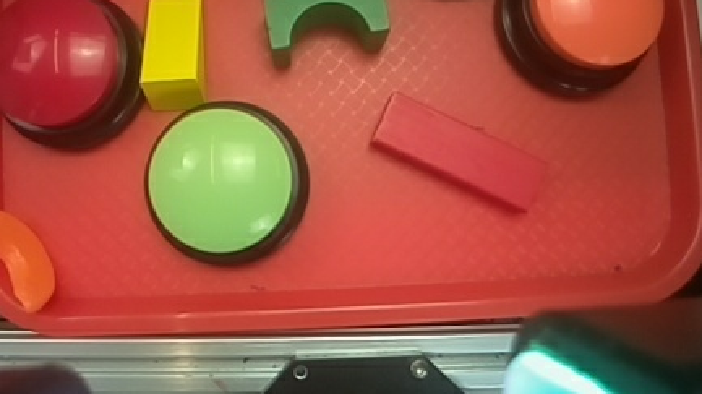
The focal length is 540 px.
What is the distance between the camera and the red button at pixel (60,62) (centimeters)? It's about 26.1 cm away.
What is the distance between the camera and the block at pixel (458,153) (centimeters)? It's about 27.6 cm away.
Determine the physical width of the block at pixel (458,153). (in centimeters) roughly 3.0 cm
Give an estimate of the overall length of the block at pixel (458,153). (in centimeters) I make the block at pixel (458,153) about 9.2 cm.
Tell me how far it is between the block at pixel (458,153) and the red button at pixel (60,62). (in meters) The distance is about 0.206 m.
